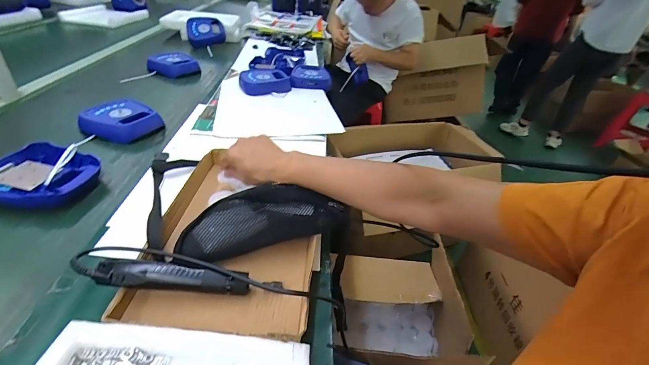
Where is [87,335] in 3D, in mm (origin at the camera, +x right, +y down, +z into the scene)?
(-277, 179, 365)

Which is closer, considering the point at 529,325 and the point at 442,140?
the point at 529,325

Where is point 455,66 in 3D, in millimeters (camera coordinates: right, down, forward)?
(713, -630, 1697)

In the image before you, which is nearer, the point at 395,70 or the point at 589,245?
the point at 589,245

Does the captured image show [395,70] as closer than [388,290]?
No

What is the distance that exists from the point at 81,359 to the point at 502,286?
115.7 cm

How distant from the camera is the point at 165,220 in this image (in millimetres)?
523

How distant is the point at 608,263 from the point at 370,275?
0.803m

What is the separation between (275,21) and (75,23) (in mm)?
976

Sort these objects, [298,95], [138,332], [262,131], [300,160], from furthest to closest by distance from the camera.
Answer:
1. [262,131]
2. [298,95]
3. [300,160]
4. [138,332]

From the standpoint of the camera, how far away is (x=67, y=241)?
1.732 feet

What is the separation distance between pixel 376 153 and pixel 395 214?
1.055 m

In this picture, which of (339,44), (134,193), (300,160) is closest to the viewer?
(300,160)

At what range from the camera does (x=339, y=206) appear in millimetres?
542

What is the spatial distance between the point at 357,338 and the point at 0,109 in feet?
4.045

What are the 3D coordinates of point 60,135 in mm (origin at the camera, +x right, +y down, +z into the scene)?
(-826, -146, 974)

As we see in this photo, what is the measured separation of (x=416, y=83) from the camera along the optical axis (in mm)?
1693

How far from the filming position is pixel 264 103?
1103mm

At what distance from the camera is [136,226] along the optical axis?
516mm

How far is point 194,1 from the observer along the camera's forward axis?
2.366 m

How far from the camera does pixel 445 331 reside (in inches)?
34.66

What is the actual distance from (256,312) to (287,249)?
0.110 m

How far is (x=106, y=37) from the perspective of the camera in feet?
5.145
